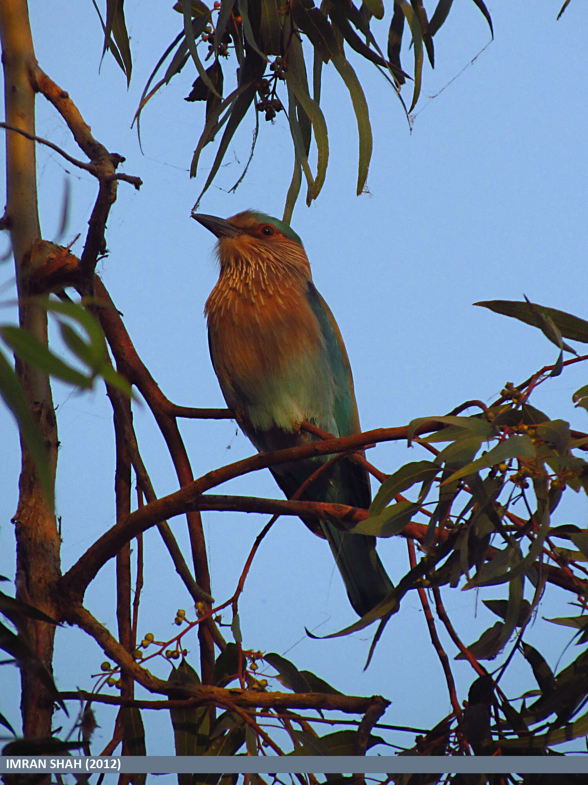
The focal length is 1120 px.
How far is the drooping leaf seen at 235,114 away from the indian roller seen at 290,376? Use inches. Roughly is fine. Reply in plain English. Measured in 3D, the distance from the drooping leaf seen at 235,114 to the indian roller seen at 290,376 is 7 inches.
Kindly provide the distance between the spot at 2,17 and the spot at 278,238. Use inches. Roughly is fine. Reply in plain English. Measured point to point, the spot at 2,17 and the spot at 278,238 are 12 inches apart.
Tell me the distance between the camera and the drooping leaf seen at 235,114. Use inches. Roughly is fine. Reply in plain English. From the viewpoint of this photo, the drooping leaf seen at 235,114 is 29 inches away.
